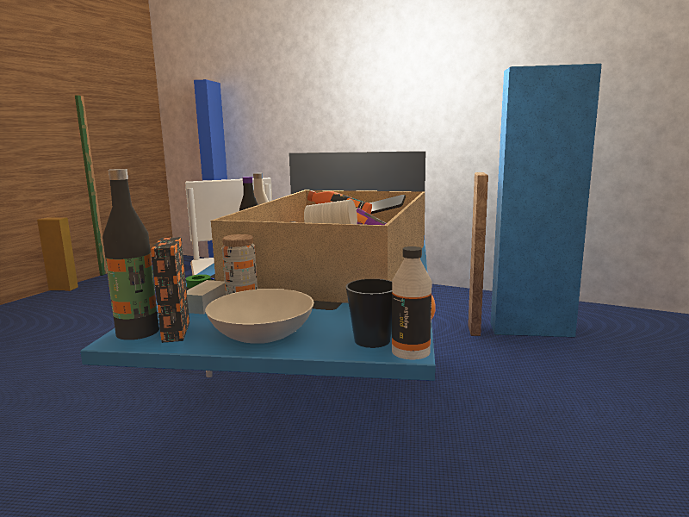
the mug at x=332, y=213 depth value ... 1.206 metres
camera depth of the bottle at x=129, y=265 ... 0.888 metres
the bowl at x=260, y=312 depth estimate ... 0.994 metres
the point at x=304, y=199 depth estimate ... 1.676 metres
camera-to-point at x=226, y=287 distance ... 1.056 metres
